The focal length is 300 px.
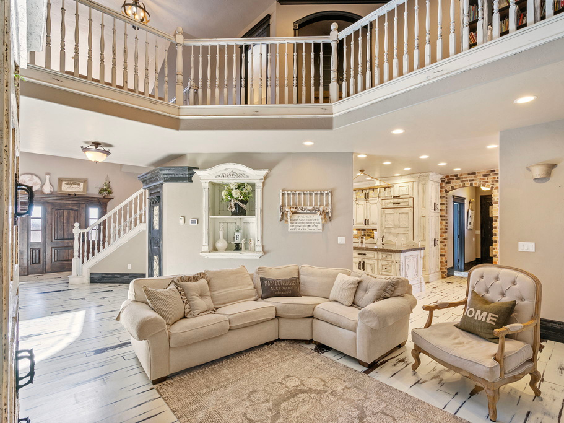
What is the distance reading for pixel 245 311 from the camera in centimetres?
320

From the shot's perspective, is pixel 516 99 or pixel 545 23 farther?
pixel 516 99

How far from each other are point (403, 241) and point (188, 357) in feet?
18.8

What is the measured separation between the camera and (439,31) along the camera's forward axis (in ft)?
8.93

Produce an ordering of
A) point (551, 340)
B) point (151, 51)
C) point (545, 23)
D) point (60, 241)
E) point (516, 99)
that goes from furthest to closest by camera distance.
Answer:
1. point (60, 241)
2. point (151, 51)
3. point (551, 340)
4. point (516, 99)
5. point (545, 23)

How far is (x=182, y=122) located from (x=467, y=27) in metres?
3.14

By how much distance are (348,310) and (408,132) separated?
232 cm

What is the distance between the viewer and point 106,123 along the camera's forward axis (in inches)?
136

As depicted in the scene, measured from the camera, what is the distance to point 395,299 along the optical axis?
10.2 feet

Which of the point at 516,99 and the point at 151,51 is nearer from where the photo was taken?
the point at 516,99

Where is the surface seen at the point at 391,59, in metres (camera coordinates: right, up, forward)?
(1.55, 2.13, 4.13)

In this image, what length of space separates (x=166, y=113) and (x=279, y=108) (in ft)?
4.45

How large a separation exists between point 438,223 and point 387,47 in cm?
504

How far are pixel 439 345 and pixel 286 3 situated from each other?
5177 mm

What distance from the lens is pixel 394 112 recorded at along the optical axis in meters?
3.02

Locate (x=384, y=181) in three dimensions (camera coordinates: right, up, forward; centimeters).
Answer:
(265, 78, 755)

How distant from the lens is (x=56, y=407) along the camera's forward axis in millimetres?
2335

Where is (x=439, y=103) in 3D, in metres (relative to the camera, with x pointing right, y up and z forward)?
(1.51, 1.03, 2.79)

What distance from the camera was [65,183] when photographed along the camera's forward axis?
8145mm

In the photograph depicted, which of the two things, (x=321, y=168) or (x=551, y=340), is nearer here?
(x=551, y=340)

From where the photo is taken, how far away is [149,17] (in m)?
5.07

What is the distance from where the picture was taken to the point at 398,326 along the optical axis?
10.3 ft

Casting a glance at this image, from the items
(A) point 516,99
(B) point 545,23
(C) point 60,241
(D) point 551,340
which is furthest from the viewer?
(C) point 60,241
